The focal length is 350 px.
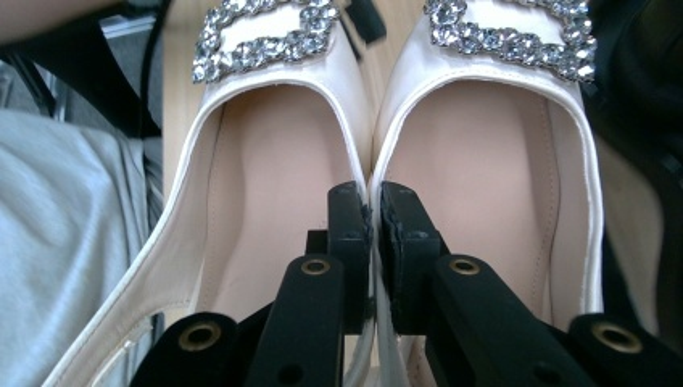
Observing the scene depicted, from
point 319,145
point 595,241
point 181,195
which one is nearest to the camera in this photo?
point 595,241

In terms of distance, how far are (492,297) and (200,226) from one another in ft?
0.419

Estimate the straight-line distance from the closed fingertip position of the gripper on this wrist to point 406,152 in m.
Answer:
0.054

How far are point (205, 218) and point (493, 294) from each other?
0.425ft

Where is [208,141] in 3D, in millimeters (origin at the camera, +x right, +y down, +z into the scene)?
(-57, -23, 151)

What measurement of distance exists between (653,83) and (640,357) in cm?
36.2

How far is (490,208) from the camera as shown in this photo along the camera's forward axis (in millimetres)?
148

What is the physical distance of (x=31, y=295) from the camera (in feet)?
1.101

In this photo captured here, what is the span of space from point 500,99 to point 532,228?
0.056m

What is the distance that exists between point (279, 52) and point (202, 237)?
8.7cm

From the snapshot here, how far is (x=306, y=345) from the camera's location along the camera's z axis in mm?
53

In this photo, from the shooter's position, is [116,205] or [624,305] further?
[116,205]

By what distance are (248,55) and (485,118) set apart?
0.332 ft

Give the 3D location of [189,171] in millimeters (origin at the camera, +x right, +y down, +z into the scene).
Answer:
(-61, -9, 141)

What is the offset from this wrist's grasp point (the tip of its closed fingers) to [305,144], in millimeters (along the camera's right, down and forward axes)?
(-25, -32, 52)

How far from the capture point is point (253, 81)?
0.127 meters

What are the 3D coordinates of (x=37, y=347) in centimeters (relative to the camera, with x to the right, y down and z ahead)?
(-28.0, 14.2, 32.3)

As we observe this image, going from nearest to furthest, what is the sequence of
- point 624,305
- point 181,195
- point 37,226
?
1. point 181,195
2. point 624,305
3. point 37,226

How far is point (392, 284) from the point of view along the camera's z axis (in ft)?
0.273

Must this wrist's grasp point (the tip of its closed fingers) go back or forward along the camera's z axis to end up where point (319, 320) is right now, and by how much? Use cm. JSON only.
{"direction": "back", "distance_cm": 5.5}

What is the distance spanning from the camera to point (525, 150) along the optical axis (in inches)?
5.78

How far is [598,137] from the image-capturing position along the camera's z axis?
12.24 inches

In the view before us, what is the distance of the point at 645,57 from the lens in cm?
31.2

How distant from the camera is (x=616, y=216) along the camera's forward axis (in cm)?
29.2

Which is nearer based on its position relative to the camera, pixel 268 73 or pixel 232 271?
pixel 268 73

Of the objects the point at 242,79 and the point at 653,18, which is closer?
the point at 242,79

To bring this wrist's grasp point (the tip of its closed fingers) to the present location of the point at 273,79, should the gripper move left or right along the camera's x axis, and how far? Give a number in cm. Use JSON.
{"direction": "left", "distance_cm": 3.4}
